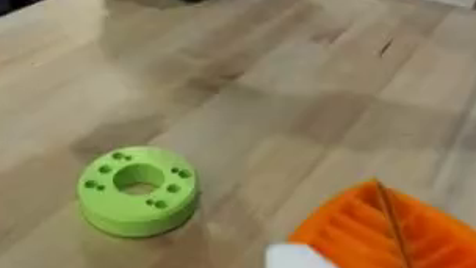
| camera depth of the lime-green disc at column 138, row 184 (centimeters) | 45.3 |
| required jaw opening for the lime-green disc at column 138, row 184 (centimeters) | 8.8 |
